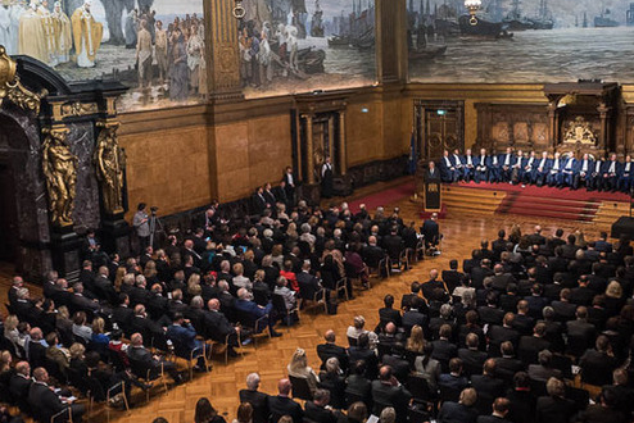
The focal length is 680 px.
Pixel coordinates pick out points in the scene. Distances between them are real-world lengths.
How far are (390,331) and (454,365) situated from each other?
182 cm

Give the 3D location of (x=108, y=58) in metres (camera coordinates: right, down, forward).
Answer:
(-4.72, -3.47, 15.05)

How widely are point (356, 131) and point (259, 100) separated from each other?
191 inches

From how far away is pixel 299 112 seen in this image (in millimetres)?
20435

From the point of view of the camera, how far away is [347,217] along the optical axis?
16.2m

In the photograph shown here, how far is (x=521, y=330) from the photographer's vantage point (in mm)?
10016

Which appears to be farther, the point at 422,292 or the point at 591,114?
the point at 591,114

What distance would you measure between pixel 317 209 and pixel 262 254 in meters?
5.62

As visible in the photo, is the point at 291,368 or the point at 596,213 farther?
the point at 596,213

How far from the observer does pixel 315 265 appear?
13998 millimetres

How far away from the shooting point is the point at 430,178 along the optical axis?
19.9 meters

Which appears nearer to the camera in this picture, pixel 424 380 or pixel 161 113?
pixel 424 380

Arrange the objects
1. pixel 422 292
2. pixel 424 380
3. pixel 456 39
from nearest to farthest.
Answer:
pixel 424 380 < pixel 422 292 < pixel 456 39

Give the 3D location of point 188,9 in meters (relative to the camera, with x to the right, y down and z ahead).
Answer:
(-3.24, -5.08, 16.69)

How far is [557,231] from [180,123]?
30.2 ft

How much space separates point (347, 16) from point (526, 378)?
15871 millimetres

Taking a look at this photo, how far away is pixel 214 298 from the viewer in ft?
39.3

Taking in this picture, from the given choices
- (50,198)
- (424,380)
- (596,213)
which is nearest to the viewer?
(424,380)

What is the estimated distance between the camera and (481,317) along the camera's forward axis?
1054 cm

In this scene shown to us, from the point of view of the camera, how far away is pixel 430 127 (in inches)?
958

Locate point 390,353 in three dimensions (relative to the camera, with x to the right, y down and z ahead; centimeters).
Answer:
(103, 197, 978)

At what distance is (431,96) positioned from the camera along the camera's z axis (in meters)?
24.0

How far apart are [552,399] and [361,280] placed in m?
6.53
